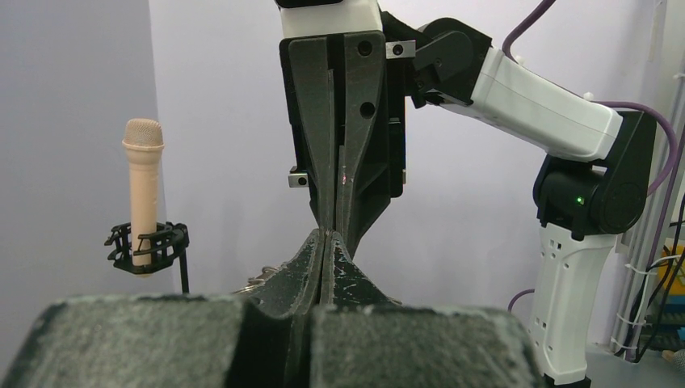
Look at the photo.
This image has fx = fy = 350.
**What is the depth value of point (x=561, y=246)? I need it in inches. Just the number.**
15.4

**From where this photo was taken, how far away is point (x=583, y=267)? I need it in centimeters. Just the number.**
39.0

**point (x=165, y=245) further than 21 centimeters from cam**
Yes

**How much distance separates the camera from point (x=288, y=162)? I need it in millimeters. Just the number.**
751

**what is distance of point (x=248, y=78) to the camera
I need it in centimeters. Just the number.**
72.4

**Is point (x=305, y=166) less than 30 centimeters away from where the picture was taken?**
Yes

